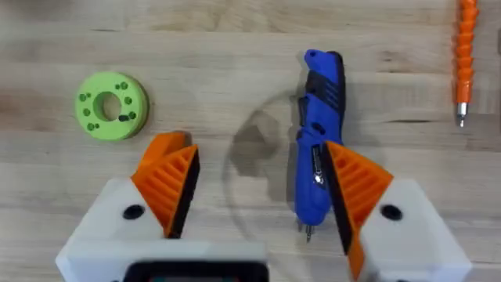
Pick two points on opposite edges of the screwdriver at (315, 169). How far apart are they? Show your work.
Real size ~ 22.1 cm
Opposite edges: (311, 233), (325, 52)
Apparent size = sqrt((325 - 311)**2 + (233 - 52)**2) = 182 px
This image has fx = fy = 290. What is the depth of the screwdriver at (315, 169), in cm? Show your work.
Distance from the camera = focal length * real size / apparent size = 290 * 22.1 / 182 = 35.2 cm
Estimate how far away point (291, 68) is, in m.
0.363
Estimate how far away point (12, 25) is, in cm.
38.8
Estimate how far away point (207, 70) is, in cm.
37.1
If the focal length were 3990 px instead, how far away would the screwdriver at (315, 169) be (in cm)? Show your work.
Distance from the camera = focal length * real size / apparent size = 3990 * 22.1 / 182 = 484.5 cm
